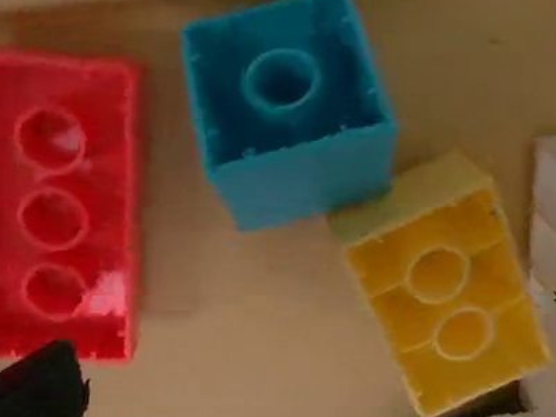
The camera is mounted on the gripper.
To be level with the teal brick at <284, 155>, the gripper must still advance 14 millimetres.
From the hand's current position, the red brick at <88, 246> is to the left.
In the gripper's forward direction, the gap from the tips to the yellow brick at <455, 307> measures 19 millimetres.
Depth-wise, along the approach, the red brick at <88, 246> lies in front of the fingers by 25 millimetres.
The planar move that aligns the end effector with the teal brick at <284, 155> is 7 millimetres to the left and 34 millimetres up.
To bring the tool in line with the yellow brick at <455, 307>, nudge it right.
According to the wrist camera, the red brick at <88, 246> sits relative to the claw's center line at 8 millimetres up.
